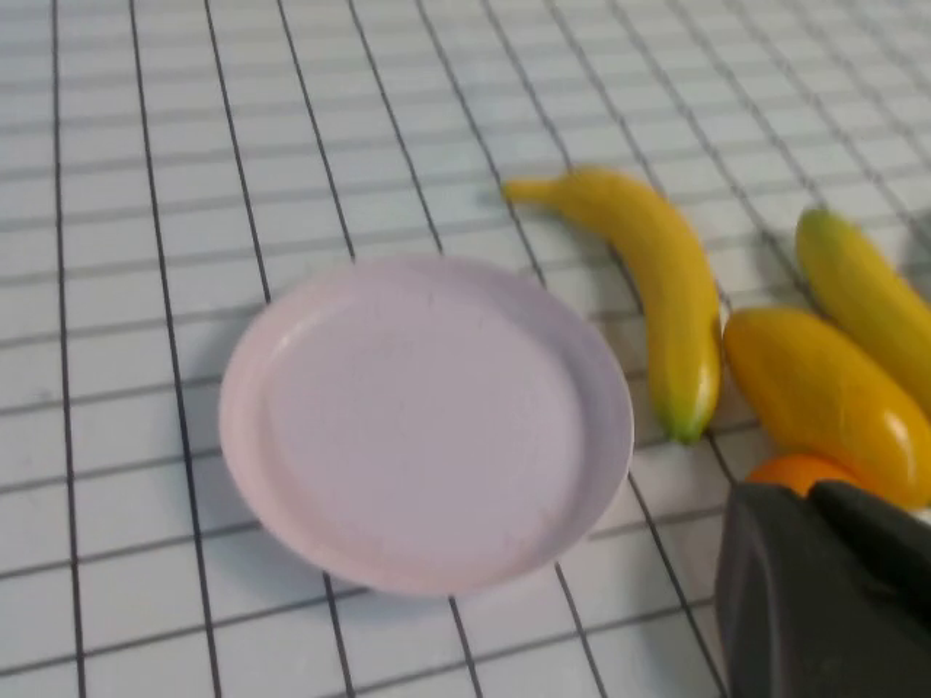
Q: If someone meant to list the banana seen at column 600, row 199 and the fruit seen at column 822, row 399 from left to right but mistakenly went right to left, which would they name first, the banana or the fruit seen at column 822, row 399?
A: The fruit
Q: If a spotlight sweeping sideways lit the fruit seen at column 822, row 399 first and then the banana, which way was it moving, right or left?
A: Left
Q: If the photo were a map with north at the top, would the fruit seen at column 822, row 399 be south of the banana?
A: Yes
Q: If paint floods the photo upward from the bottom, does the fruit seen at column 822, row 399 stay clear of it longer than the banana?
A: No
